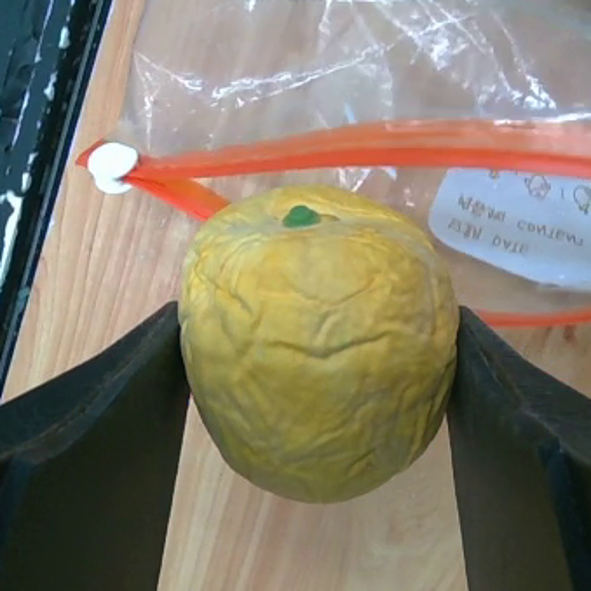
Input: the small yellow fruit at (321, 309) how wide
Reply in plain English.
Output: Approximately 1.9 inches.
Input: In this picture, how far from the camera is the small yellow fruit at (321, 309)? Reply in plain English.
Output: The depth is 4.4 inches.
